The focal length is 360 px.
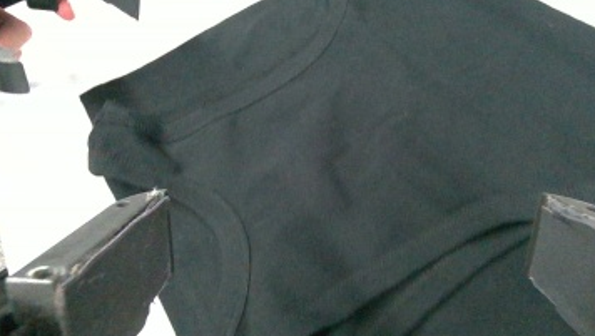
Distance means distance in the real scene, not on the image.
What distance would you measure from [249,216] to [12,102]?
0.822 ft

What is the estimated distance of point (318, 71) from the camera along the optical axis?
0.273 m

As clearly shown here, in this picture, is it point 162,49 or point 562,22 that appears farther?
point 162,49

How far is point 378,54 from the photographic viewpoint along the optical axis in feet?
0.897

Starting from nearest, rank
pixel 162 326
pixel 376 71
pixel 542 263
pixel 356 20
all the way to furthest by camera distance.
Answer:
pixel 542 263
pixel 162 326
pixel 376 71
pixel 356 20

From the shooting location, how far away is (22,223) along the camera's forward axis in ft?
0.787

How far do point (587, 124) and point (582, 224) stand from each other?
0.178 metres

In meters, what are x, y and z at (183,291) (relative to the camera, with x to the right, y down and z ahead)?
(-0.059, 0.065, 0.190)

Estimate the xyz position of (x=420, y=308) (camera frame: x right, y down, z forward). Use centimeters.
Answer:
(5.7, 6.5, 16.4)

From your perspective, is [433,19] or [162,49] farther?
[162,49]

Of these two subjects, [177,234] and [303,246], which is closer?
[303,246]

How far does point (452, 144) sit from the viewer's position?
0.701 feet

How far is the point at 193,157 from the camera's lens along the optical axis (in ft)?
0.808

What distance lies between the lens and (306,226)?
0.199 m

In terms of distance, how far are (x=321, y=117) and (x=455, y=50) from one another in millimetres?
111

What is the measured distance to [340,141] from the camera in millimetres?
232

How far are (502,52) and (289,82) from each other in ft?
0.496

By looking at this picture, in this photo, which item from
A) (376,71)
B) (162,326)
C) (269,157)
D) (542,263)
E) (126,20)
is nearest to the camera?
(542,263)

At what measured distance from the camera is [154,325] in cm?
18.7

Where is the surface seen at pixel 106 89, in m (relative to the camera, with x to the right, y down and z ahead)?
(-0.156, -0.064, 0.304)

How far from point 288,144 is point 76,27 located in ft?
0.919

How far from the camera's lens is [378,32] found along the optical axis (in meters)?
0.287

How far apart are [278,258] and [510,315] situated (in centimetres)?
11.2
